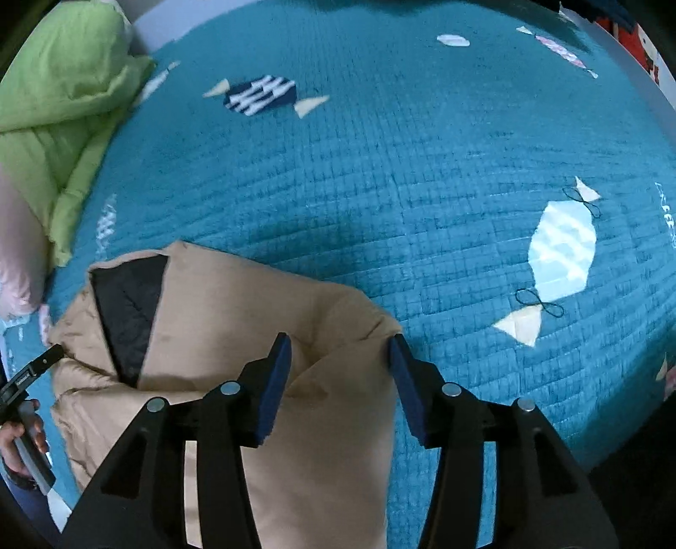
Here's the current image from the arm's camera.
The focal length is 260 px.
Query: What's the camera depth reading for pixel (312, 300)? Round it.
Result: 6 inches from the camera.
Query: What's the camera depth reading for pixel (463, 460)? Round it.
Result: 2 inches from the camera.
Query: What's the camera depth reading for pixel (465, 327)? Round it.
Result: 6 inches from the camera.
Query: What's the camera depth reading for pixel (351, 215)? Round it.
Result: 7 inches from the camera.
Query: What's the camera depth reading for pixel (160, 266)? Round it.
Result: 7 inches from the camera.
